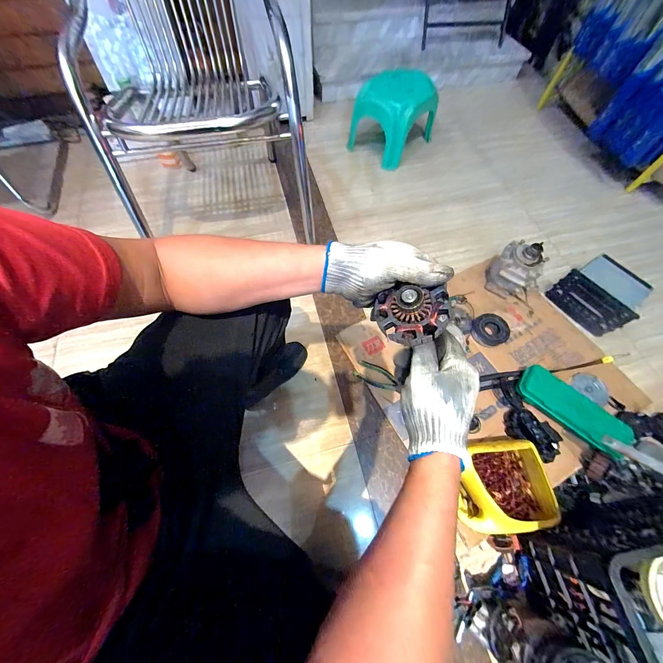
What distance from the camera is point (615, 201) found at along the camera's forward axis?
122.6cm

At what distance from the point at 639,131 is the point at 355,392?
1.629 metres

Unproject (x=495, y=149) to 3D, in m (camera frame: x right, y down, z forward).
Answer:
(0.829, -0.922, 1.407)

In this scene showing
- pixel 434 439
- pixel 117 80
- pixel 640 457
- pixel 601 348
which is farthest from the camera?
pixel 117 80

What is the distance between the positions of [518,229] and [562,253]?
0.184 meters

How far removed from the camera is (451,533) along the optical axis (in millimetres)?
222

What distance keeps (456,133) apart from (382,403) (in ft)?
5.253

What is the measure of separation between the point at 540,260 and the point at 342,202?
2.454 ft

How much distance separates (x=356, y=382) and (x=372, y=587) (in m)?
0.618

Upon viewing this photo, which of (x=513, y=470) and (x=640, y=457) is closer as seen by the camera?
(x=640, y=457)

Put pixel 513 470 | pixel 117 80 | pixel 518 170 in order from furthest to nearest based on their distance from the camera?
pixel 518 170 → pixel 117 80 → pixel 513 470

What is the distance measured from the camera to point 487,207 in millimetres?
1204

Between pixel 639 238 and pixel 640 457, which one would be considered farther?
pixel 639 238

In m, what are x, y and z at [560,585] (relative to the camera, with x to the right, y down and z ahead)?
(0.437, 0.484, 0.531)

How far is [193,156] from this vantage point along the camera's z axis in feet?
4.065

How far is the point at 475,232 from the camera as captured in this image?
3.762ft

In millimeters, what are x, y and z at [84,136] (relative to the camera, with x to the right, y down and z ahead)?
(-1110, -876, 1248)

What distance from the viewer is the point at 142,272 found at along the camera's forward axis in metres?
0.303

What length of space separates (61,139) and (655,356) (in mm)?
2467

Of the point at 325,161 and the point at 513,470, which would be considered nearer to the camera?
the point at 513,470

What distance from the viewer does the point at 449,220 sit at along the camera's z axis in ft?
3.889

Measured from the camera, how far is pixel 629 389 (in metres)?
0.827

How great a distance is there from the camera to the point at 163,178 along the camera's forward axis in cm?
115.5
